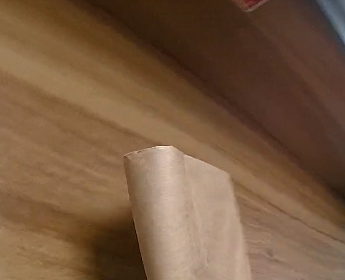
Q: From the camera, how far is the spot at [192, 123] in cm? Answer in JSON.
A: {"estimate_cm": 29.4}
Q: Compute the depth of the spot at [132, 18] in camera coordinates. Measure in cm. Answer in JSON.
A: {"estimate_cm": 28.4}
Q: What distance separates the spot at [13, 269] from the camera in cm? Answer in JSON.
A: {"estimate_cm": 13.0}
